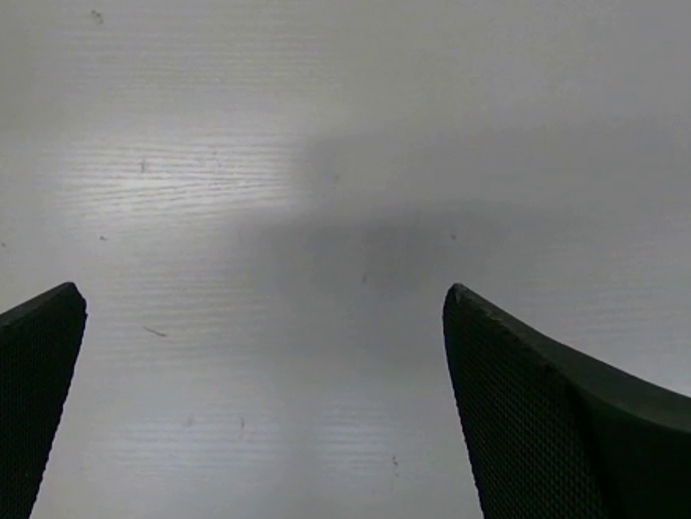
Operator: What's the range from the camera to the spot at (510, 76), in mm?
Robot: As far as I can tell, the spot at (510, 76) is 323 mm from the camera.
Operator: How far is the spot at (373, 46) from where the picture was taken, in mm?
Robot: The scene depth at the spot at (373, 46) is 317 mm.
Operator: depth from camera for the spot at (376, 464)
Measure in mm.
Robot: The camera sees the spot at (376, 464) at a depth of 344 mm.
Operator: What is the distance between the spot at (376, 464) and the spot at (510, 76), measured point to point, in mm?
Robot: The vector from the spot at (376, 464) to the spot at (510, 76) has a length of 217 mm.
